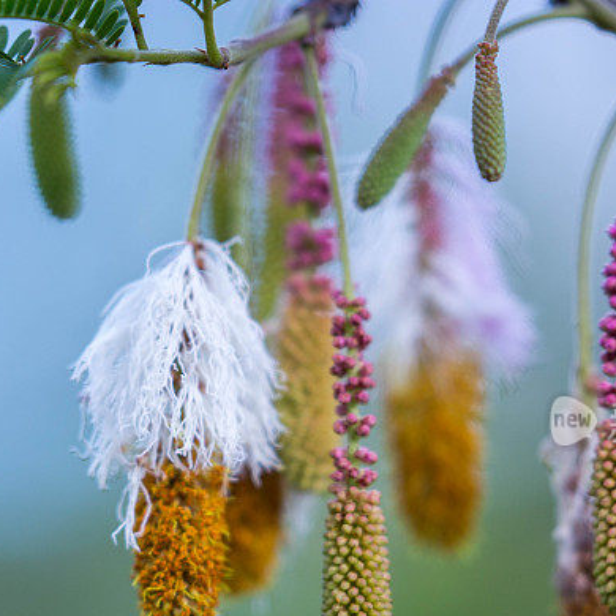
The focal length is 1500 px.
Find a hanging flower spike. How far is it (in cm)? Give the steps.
Position in the image: (302, 274)
Edge pixels: (292, 43), (315, 492)
Size in the image = sqrt((315 - 292)^2 + (492 - 43)^2) = 450 px
Real size: about 5.8 cm
Distance from the camera = focal length * real size / size in the image = 1500 * 5.8 / 450 = 19.3 cm
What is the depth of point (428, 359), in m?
0.233
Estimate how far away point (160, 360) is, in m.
0.184
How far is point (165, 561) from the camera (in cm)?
17.1
